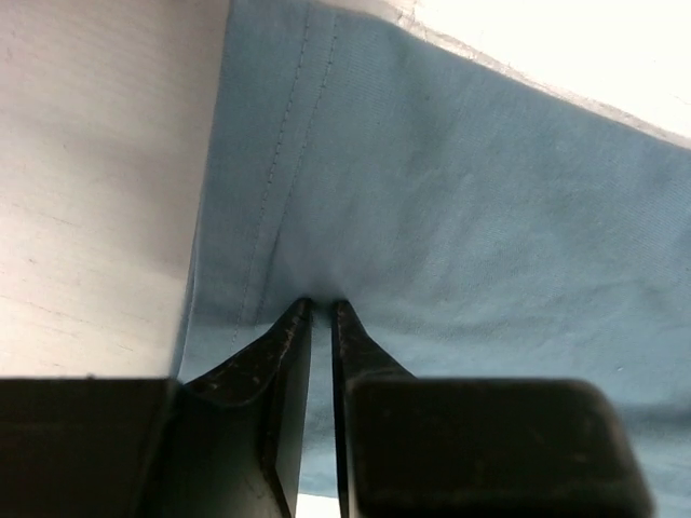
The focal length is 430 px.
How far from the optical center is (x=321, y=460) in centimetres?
19.5

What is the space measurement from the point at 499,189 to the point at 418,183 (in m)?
0.02

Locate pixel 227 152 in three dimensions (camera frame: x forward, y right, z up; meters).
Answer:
(0.121, -0.031, 0.031)

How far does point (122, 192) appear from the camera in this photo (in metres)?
0.13

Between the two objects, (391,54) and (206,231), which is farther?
(206,231)

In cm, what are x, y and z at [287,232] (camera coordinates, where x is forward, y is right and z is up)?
(13.3, -1.5, 1.0)

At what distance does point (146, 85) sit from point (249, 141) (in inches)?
1.18

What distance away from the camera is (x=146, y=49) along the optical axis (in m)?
0.11

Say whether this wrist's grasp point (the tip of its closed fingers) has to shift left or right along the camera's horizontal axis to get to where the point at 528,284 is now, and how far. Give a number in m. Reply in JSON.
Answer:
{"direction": "right", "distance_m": 0.069}

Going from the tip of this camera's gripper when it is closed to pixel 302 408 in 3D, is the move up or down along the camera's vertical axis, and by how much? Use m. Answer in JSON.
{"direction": "down", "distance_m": 0.027}

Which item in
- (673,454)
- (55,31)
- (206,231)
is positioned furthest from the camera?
(673,454)

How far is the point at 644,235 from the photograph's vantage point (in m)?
0.13

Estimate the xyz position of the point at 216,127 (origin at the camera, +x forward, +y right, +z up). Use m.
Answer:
(0.117, -0.033, 0.037)

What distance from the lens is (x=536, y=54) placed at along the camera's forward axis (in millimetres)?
104

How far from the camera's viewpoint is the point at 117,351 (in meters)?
0.17

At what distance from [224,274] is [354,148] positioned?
0.06m

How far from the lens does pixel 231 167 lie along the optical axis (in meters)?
0.12

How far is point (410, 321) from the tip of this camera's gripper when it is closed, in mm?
32

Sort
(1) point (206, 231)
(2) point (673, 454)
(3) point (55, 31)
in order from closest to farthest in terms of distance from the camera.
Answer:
(3) point (55, 31) → (1) point (206, 231) → (2) point (673, 454)

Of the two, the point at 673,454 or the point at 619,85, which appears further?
the point at 673,454

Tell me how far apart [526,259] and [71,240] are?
14.9cm

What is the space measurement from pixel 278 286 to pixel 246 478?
3.31 inches

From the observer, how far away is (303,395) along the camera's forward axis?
0.427 ft

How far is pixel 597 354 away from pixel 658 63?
103mm

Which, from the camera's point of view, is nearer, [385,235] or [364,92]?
[364,92]

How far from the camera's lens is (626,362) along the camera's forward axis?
161mm

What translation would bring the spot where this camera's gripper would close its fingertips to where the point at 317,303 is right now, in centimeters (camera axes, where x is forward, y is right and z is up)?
(-0.2, -0.1, 0.3)
